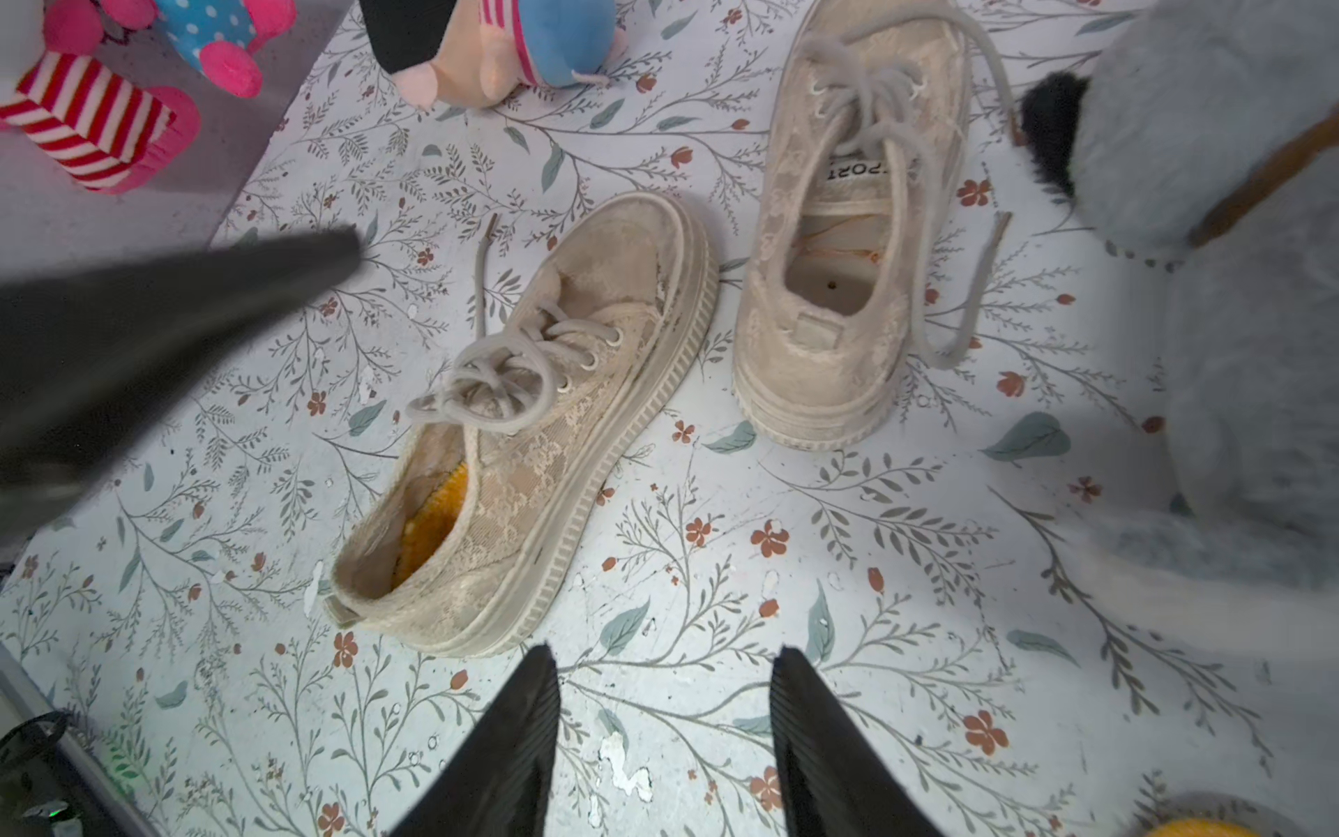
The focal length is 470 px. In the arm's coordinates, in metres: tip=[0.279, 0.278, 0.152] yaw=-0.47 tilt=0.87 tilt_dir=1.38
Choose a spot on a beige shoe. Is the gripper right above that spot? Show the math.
Beige shoe: pixel (876, 82)
Where the gripper would land: (756, 634)
Gap right in the image ≈ 0.073 m
Gap up in the image ≈ 0.199 m
Image right, in the arm's axes = (cos(yaw), sin(yaw)) = (cos(-0.47), sin(-0.47)) = (0.892, -0.453)
Image up, in the arm's axes = (-sin(yaw), cos(yaw)) = (0.453, 0.892)
Move = gap right × image right + gap up × image up = 0.073 × (0.892, -0.453) + 0.199 × (0.453, 0.892) = (0.155, 0.144) m
New position = tip + move = (0.279, 0.278) + (0.155, 0.144) = (0.434, 0.422) m
Distance to move = √(0.155² + 0.144²) = 0.212 m
Lined up (within 0.02 m)? 0.212 ≥ 0.02, so no
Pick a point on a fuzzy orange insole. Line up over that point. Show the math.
Fuzzy orange insole: pixel (434, 518)
Where the gripper would land: (756, 634)
Gap right in the image ≈ -0.143 m
Gap up in the image ≈ 0.047 m
Image right, in the arm's axes = (cos(yaw), sin(yaw)) = (cos(-0.47), sin(-0.47)) = (0.892, -0.453)
Image up, in the arm's axes = (-sin(yaw), cos(yaw)) = (0.453, 0.892)
Move = gap right × image right + gap up × image up = -0.143 × (0.892, -0.453) + 0.047 × (0.453, 0.892) = (-0.106, 0.107) m
New position = tip + move = (0.279, 0.278) + (-0.106, 0.107) = (0.173, 0.385) m
Distance to move = √((-0.106)² + 0.107²) = 0.151 m
Lined up before the move (within 0.02 m)? 0.151 ≥ 0.02, so no
